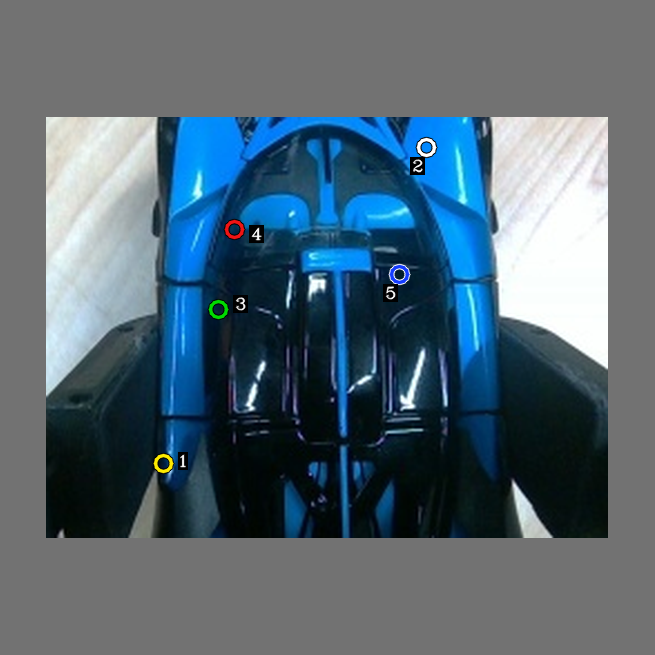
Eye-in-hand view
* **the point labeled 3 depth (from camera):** 81 millimeters.
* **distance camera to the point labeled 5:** 83 millimeters.
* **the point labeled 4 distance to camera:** 83 millimeters.
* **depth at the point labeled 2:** 90 millimeters.
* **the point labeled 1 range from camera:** 79 millimeters.
